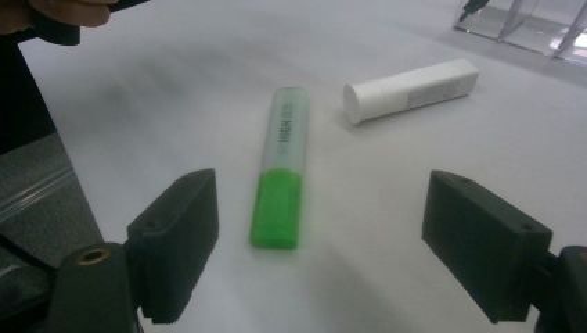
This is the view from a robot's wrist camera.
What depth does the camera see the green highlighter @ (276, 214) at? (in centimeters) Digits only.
15.0

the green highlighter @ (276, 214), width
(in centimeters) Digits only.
2.3

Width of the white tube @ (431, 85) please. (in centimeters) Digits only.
2.4

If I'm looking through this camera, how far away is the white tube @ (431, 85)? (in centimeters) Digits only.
19.5

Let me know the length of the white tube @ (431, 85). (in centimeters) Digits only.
9.1

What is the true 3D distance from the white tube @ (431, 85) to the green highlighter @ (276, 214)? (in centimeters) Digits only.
13.3

